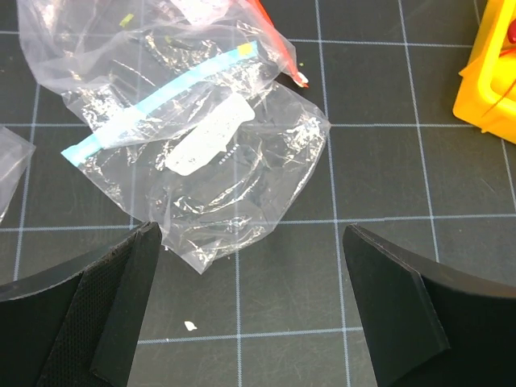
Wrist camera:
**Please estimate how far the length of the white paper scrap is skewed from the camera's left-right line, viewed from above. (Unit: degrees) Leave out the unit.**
45

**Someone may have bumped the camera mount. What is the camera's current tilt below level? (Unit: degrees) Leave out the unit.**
77

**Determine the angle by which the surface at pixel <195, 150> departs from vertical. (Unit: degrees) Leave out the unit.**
87

